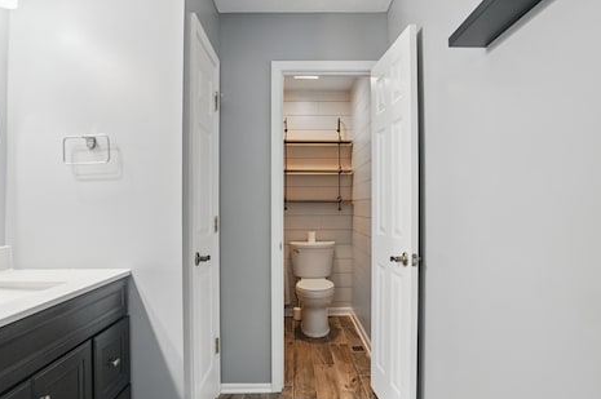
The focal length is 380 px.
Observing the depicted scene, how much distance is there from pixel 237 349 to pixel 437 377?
137 cm

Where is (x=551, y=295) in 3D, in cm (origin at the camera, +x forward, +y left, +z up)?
(97, -64, -25)

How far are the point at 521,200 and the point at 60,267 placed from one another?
6.25 feet

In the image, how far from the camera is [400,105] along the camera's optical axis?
79.5 inches

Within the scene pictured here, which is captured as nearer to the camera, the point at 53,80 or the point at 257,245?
the point at 53,80

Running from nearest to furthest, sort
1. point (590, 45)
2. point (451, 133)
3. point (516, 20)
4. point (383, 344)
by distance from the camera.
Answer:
point (590, 45) < point (516, 20) < point (451, 133) < point (383, 344)

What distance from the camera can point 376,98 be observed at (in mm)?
2441

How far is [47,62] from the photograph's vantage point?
1.80 metres

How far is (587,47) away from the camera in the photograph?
0.85 meters

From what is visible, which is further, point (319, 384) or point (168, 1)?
point (319, 384)

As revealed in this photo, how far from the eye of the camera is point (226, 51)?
2.65 metres

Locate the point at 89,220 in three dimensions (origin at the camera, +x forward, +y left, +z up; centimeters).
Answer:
(178, 97, -10)

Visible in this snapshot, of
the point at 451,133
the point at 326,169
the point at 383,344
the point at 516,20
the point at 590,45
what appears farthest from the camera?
the point at 326,169

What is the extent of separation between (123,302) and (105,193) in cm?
51

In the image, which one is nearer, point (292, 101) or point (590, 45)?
point (590, 45)

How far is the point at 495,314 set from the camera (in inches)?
48.8

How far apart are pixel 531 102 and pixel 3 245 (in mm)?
2189

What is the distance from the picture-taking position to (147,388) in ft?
5.72

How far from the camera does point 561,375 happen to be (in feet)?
3.02

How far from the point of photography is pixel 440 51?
5.62 ft

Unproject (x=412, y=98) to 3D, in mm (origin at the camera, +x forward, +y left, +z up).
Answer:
(1884, -550, 491)

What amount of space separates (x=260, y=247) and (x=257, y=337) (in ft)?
2.01

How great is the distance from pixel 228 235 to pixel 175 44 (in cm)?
126
